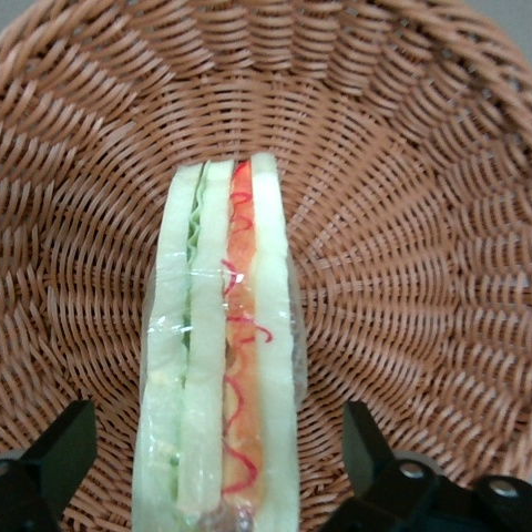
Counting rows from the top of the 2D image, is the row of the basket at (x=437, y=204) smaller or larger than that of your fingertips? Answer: smaller
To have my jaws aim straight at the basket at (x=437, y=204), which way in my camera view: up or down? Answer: up
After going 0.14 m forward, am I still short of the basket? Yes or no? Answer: no
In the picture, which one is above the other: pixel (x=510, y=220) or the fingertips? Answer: pixel (x=510, y=220)
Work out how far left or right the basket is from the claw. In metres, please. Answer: right by 0.104
